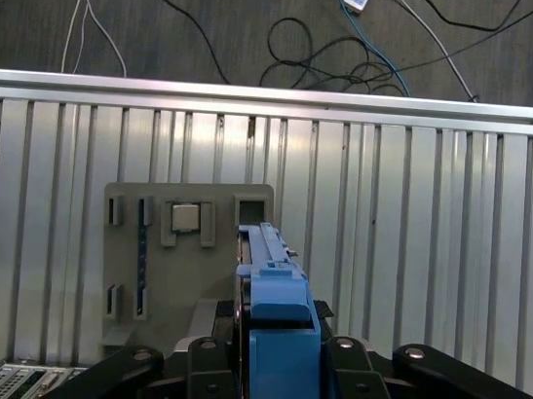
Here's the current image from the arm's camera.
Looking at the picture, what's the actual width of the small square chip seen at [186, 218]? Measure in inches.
~1.3 in
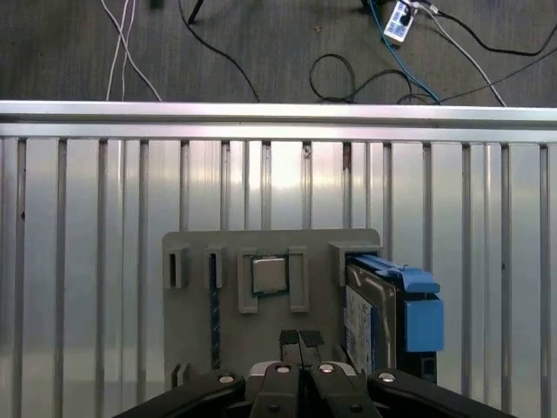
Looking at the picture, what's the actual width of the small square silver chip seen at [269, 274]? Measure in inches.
~1.2 in
